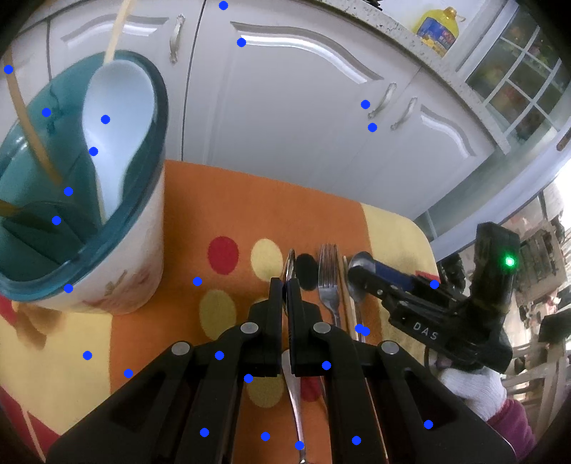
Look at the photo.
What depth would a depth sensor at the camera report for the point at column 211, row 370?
5.7 centimetres or so.
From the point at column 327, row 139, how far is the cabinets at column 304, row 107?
About 11.0 centimetres, straight-line.
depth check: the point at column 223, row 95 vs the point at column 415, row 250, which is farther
The point at column 223, row 95.
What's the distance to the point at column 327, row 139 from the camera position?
I'd say 50.3 centimetres.
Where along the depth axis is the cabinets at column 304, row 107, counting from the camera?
That's 42.5 centimetres.
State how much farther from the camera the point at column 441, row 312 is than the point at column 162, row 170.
Approximately 5.0 centimetres.
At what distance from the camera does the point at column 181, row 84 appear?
Its depth is about 35.5 centimetres.
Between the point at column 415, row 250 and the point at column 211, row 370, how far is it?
Looks like 32.0 centimetres.
